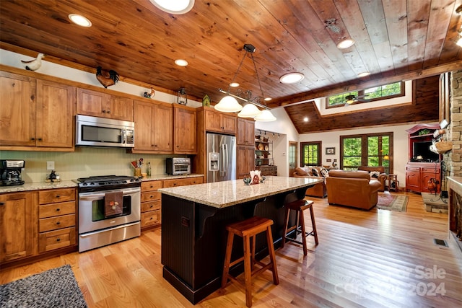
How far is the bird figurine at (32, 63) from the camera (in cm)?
253.5
